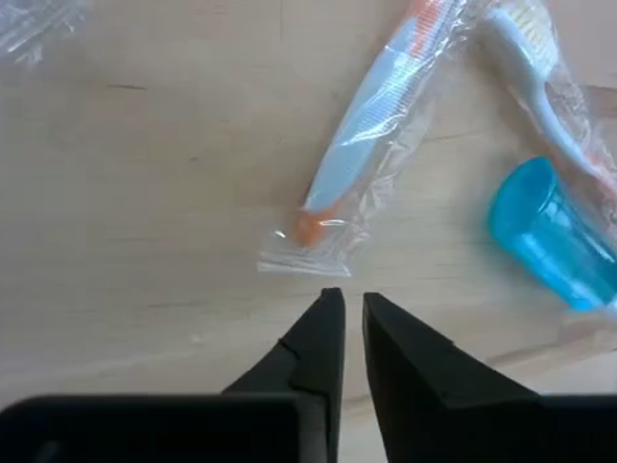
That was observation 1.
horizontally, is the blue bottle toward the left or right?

Right.

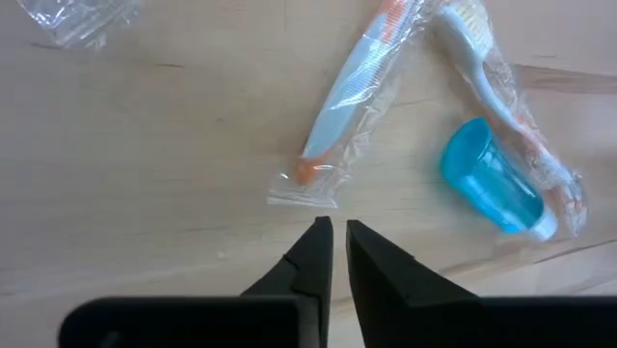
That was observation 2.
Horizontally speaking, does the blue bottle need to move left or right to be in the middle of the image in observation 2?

Left.

